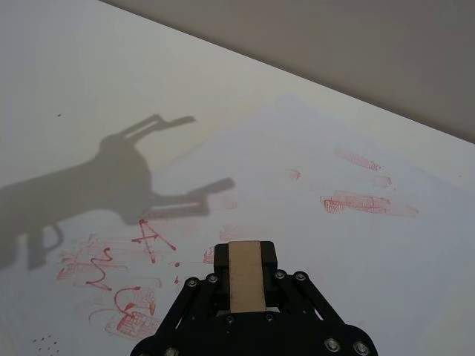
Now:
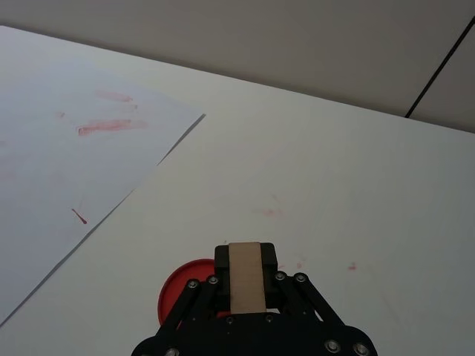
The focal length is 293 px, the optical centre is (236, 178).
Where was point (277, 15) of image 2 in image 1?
out of view
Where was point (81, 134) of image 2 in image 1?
[322, 204]
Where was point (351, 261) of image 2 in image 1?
out of view
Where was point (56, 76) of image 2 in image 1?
[281, 111]
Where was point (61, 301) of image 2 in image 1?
out of view
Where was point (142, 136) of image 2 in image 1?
[405, 228]
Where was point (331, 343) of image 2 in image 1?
on the gripper
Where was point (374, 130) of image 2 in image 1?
out of view
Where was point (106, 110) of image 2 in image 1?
[350, 173]
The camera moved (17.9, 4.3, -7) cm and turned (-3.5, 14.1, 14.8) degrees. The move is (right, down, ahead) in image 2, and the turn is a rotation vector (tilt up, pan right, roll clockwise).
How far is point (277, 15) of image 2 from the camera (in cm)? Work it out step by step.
In image 1: out of view, so can't triangulate
Estimated depth ≈ 32.0 cm
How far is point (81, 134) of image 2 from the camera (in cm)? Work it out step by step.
In image 1: (322, 204)
Lens distortion: small
Corrected for the turn = (322, 204) rotated by (3.5, -14.1, -14.8) degrees = (250, 173)
Parallax in x = 250 − 81 = 169 px
Pixels from centre = 250 − 236 = 14 px
Depth = (focal length × move right − pixels from centre × move ahead) ÷ parallax = (293 × 17.9 − 14 × (-7)) ÷ 169 = (5244.7 − (-98)) ÷ 169 = 5342.7 ÷ 169 = 31.6 cm
